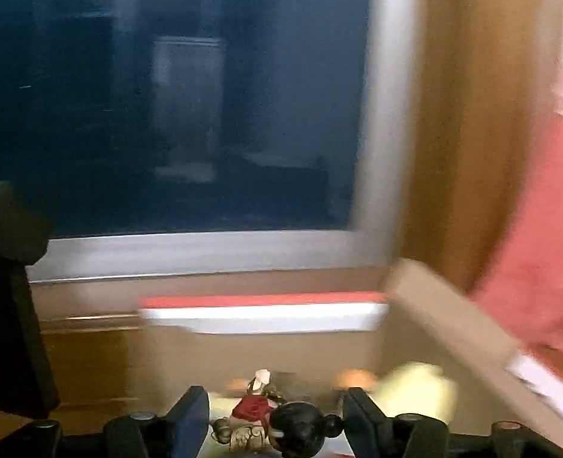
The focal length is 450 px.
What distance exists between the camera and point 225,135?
473 millimetres

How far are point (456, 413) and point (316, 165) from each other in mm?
316

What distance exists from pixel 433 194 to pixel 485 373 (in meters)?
0.26

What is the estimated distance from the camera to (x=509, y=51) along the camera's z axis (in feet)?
1.39

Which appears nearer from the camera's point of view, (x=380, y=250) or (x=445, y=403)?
(x=445, y=403)

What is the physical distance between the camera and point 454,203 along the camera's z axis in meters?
0.46

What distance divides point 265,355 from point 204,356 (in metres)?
0.06

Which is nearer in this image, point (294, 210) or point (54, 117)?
point (54, 117)

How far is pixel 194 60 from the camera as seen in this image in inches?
17.41

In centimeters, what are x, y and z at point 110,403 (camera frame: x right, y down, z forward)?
(-16.2, 15.9, 37.5)

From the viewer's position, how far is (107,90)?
421mm

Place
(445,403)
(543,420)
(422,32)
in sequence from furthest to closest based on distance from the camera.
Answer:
(422,32)
(445,403)
(543,420)

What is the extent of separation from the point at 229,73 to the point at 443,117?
0.24 m

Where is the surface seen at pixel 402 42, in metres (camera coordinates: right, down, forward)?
(0.144, -0.227, 0.493)

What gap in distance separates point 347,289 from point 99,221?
10.89 inches

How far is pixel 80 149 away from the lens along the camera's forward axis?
426 mm

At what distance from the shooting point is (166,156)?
0.46 meters

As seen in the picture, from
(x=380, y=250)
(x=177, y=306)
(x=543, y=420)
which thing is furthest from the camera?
(x=380, y=250)

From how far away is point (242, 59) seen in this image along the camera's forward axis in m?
0.46

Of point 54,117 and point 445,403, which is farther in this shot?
point 54,117

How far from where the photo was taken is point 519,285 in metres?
0.46

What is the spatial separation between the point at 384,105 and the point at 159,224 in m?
0.29

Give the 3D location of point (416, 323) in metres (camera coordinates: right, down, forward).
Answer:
(0.116, 0.079, 0.366)
